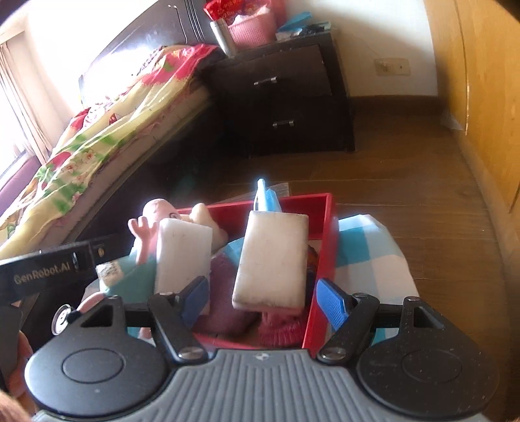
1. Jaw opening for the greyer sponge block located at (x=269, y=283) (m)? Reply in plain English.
Probably around 0.061 metres.
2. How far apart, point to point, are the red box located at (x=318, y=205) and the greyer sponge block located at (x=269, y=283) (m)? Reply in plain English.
They're about 0.126 metres apart.
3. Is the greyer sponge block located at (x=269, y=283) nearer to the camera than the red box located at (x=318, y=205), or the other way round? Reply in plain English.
That would be the greyer sponge block.
